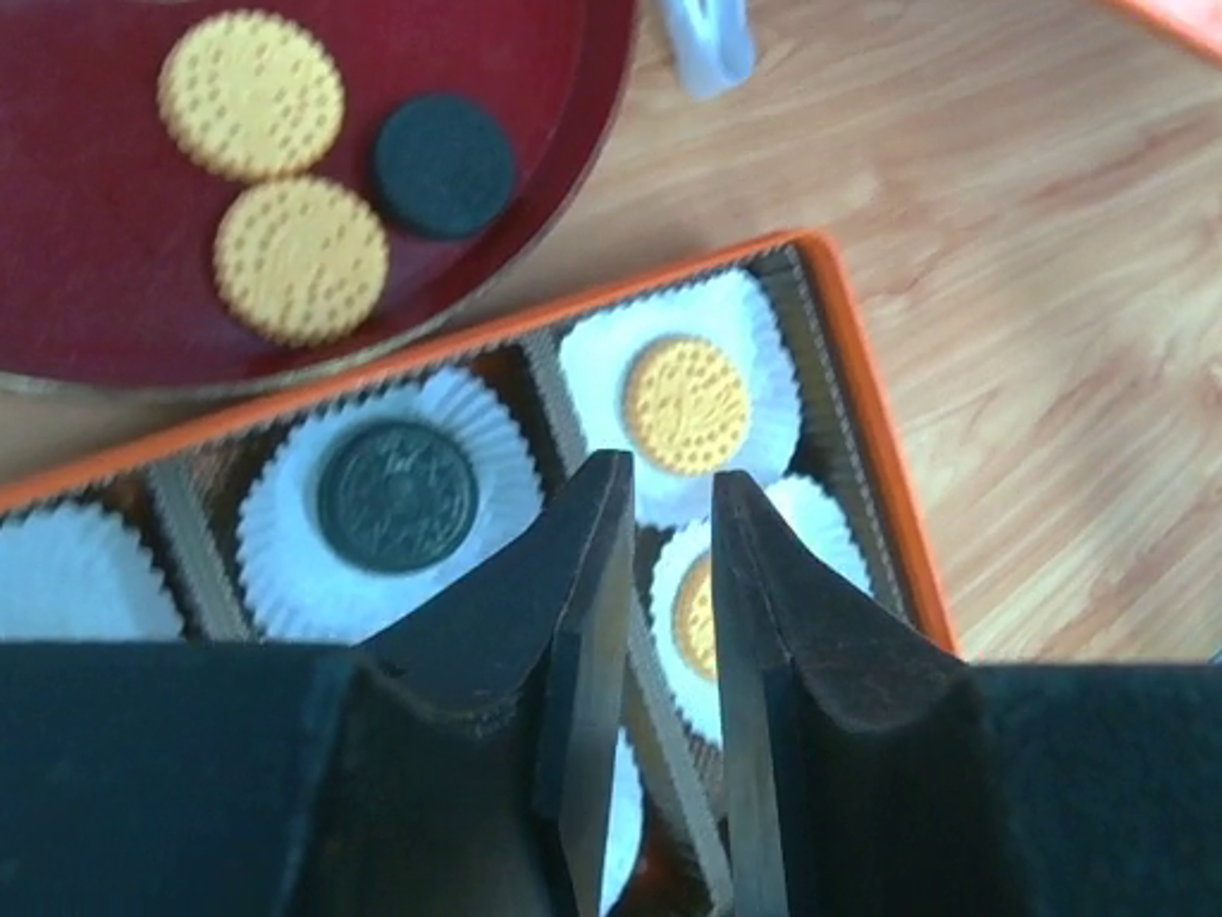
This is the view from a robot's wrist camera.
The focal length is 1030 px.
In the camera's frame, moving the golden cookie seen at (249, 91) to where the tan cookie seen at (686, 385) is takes 12.5 centimeters to the right, 8.6 centimeters down and 6.7 centimeters forward.
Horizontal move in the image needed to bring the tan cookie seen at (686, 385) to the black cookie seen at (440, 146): left.
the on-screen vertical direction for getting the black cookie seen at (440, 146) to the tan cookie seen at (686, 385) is down
